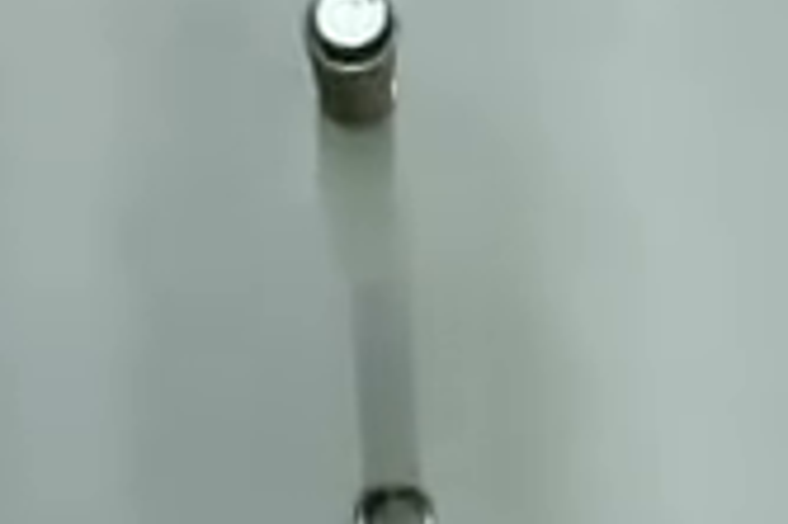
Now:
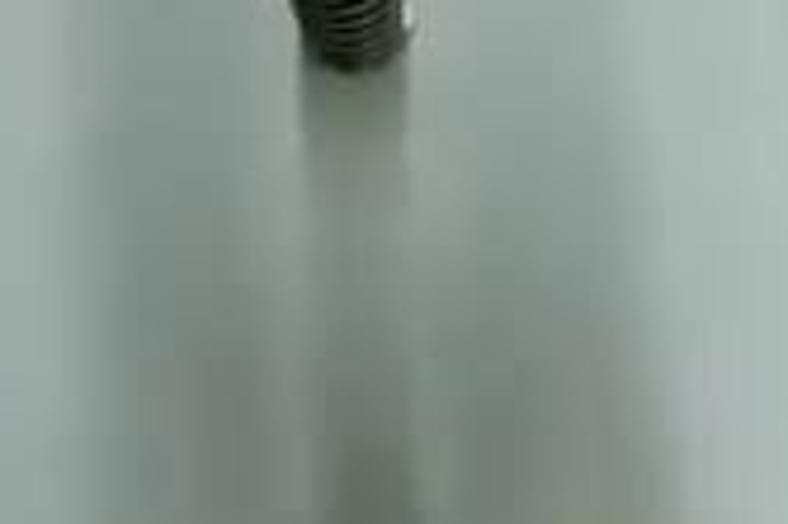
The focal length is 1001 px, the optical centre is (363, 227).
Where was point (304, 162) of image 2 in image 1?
[320, 207]
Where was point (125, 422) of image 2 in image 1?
[179, 380]
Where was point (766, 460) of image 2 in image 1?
[647, 429]
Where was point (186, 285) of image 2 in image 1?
[229, 283]
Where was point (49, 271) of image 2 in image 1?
[127, 268]
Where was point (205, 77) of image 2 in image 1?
[248, 132]
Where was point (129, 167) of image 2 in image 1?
[190, 195]
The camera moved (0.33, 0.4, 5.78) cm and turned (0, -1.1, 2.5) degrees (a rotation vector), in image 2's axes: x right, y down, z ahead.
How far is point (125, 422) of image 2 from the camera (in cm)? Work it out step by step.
In image 1: (179, 380)
Lens distortion: too large to triangulate
Depth by eye ≈ 14.6 cm
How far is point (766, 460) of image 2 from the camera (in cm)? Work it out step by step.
In image 1: (647, 429)
Lens distortion: too large to triangulate
Depth by eye ≈ 14.3 cm
